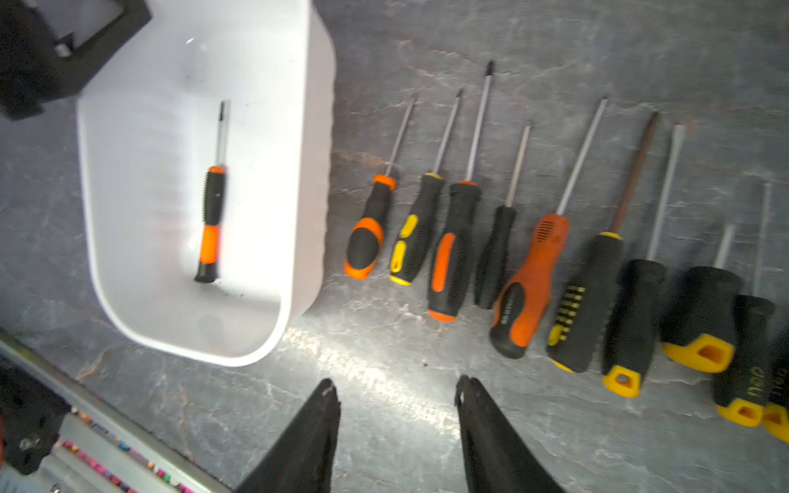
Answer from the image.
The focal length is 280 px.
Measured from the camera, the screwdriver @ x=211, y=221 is 24.0 centimeters away.
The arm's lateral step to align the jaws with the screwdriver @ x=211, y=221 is 16.2 centimeters to the left.
